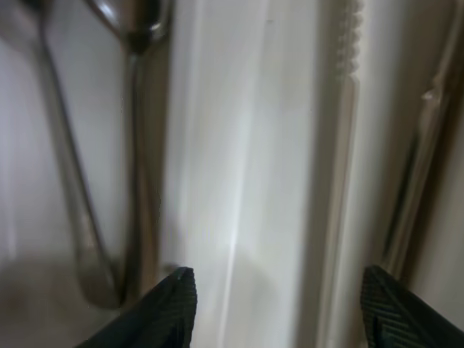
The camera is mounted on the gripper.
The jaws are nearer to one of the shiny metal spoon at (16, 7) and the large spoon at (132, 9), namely the large spoon.
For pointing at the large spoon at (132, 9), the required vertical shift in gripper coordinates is up.
